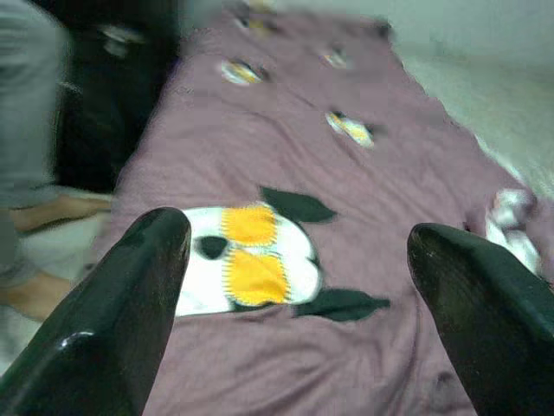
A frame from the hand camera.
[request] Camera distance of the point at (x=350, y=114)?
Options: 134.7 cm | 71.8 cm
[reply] 71.8 cm
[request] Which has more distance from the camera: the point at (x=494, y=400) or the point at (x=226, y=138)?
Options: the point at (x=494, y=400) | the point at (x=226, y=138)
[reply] the point at (x=226, y=138)
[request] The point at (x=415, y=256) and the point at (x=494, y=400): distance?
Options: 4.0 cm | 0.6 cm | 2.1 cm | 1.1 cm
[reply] 4.0 cm
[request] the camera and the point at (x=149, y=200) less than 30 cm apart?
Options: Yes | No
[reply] No
